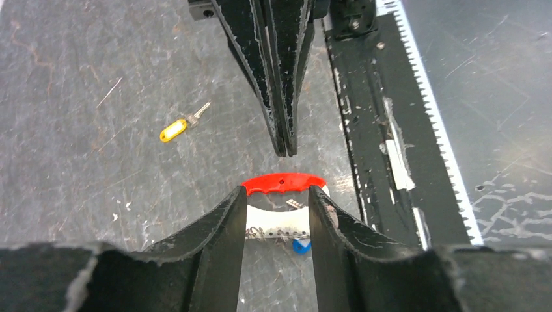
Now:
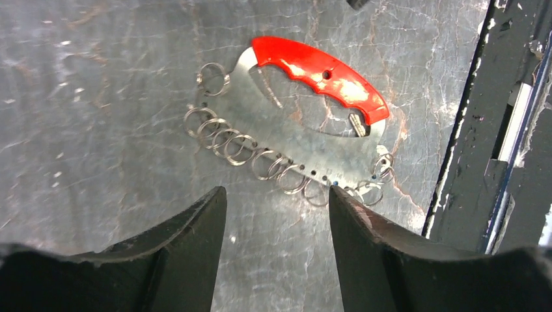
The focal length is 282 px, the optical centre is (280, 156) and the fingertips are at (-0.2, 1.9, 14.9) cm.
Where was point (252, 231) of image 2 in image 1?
[252, 291]
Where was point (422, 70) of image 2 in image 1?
[318, 161]
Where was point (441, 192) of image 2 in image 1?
[367, 224]
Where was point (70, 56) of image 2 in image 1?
[148, 226]
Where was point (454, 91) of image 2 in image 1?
[343, 164]
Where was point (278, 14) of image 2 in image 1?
[232, 169]
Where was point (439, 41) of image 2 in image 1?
[320, 143]
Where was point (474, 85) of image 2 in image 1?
[354, 155]
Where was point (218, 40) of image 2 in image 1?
[208, 193]
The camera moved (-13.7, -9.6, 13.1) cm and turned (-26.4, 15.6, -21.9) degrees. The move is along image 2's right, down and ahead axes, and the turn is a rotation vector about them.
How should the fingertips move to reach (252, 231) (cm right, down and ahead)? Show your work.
In image 1: (252, 291)
Lens distortion: small
Without the rotation = (252, 291) rotated by (26.4, -15.6, 21.9) degrees = (153, 125)
Disparity in y = 125 - 231 = -106 px
Pixels from centre = 125 - 156 = -31 px
Depth = (focal length * move down - pixels from centre * move ahead) / disparity = (282 * (-9.6) - (-31) * 13.1) / (-106) = (-2707.2 - (-406.1)) / (-106) = -2301.1 / (-106) = 21.7 cm
Right of the camera = (x - centre x) * depth / focal length = (252 - 280) * 21.7 / 282 = -2.2 cm
Down from the camera = (y - centre y) * depth / focal length = (231 - 156) * 21.7 / 282 = 5.8 cm
Offset = (right, down, depth) - fingertips = (-2.2, 5.8, 21.7) - (-0.2, 1.9, 14.9) = (-2.0, 3.9, 6.8) cm
Would the fingertips close on that exact spot? no
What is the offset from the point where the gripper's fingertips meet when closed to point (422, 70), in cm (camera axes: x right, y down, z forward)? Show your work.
In image 1: (318, 161)
Lens distortion: small
Without the rotation = (318, 161) rotated by (26.4, -15.6, 21.9) degrees = (263, 25)
Disparity in x = 263 - 422 = -159 px
Pixels from centre = 263 - 280 = -17 px
Depth = (focal length * move right - pixels from centre * move ahead) / disparity = (282 * (-13.7) - (-17) * 13.1) / (-159) = (-3863.4 - (-222.7)) / (-159) = -3640.7 / (-159) = 22.9 cm
Right of the camera ~ 11.7 cm
Down from the camera ~ -7.1 cm
Offset = (right, down, depth) - fingertips = (11.7, -7.1, 22.9) - (-0.2, 1.9, 14.9) = (11.9, -9.0, 8.0) cm
Would the fingertips close on that exact spot? no
